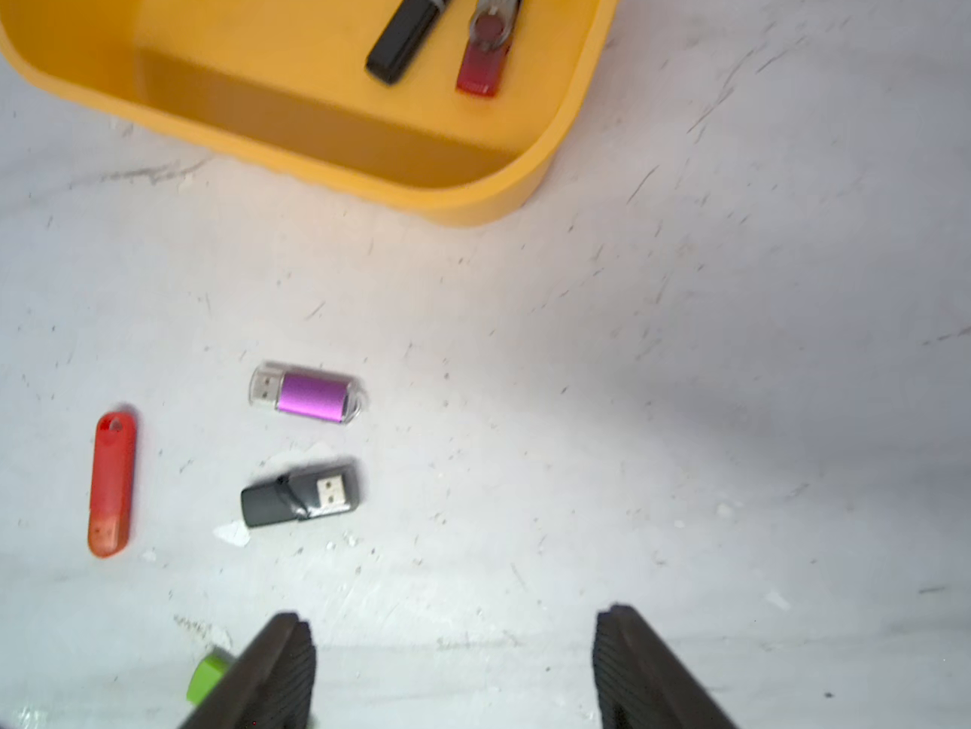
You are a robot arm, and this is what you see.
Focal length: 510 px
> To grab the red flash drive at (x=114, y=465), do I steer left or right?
left
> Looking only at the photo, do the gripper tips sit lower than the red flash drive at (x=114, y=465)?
yes
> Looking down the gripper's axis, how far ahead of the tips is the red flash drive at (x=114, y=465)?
around 13.4 centimeters
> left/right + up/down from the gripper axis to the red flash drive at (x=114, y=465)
16.6 centimeters to the left, 7.0 centimeters down
